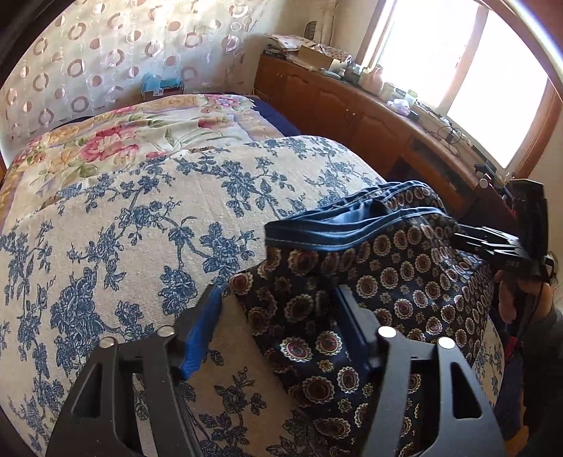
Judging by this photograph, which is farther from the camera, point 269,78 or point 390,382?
point 269,78

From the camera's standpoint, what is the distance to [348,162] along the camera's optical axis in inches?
10.63

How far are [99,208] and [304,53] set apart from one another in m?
1.806

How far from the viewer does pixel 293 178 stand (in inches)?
8.47

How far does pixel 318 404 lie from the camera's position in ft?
0.279

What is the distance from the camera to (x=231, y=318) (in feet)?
0.405

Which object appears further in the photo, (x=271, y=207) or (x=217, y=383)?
(x=271, y=207)

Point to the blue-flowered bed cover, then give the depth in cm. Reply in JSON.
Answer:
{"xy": [140, 229], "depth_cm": 14.5}

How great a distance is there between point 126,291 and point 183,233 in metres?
0.061

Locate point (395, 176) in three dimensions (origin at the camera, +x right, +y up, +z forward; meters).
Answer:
(0.707, 0.361, 1.130)

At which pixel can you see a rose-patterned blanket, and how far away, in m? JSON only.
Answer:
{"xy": [123, 140], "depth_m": 0.599}

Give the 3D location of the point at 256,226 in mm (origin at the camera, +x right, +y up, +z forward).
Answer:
(-16, 8, 170)

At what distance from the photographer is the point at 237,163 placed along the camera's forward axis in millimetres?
208

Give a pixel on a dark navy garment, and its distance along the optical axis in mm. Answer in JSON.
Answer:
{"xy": [387, 274], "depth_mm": 133}

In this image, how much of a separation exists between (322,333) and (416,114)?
1.549 m

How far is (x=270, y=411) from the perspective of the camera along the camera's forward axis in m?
0.093

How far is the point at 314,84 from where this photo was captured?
4.112 ft

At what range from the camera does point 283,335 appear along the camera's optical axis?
10.6 centimetres

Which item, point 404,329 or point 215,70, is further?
point 215,70

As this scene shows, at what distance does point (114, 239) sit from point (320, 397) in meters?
0.172

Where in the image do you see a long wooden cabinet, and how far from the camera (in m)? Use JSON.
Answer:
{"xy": [334, 105], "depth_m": 1.220}
